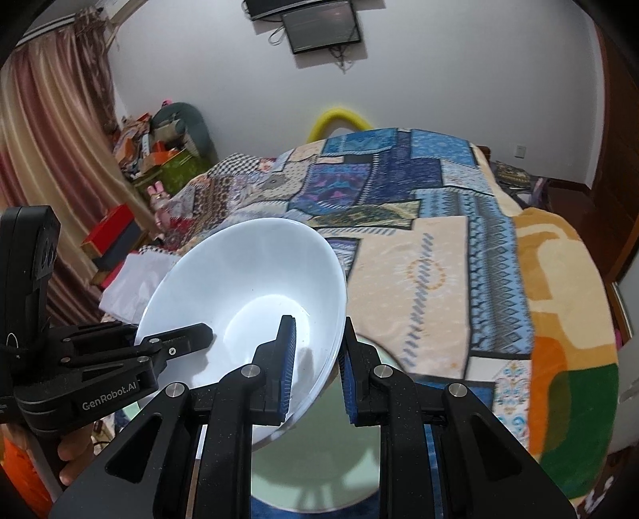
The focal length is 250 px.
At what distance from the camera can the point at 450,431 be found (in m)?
0.052

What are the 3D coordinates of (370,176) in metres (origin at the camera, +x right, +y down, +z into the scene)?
(0.162, -0.247, 0.643)

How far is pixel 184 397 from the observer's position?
63mm

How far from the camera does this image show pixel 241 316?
172 millimetres

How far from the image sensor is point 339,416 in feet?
0.654

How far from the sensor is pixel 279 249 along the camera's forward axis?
0.542 ft

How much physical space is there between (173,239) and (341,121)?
1141 millimetres

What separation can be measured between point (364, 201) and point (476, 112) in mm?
1255

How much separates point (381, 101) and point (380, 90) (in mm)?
72

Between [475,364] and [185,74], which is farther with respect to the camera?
[185,74]

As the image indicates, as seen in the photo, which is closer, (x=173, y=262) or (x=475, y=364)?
(x=475, y=364)

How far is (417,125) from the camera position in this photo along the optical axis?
4.027 feet

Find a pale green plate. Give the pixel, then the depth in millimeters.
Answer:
(320, 470), 165 millimeters

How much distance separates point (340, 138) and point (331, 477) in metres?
0.877

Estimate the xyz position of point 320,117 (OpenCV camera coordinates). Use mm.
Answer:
(53, -911, 1323)

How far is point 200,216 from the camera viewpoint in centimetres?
94.1

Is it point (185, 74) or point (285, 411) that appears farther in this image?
point (185, 74)

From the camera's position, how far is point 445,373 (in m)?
0.206
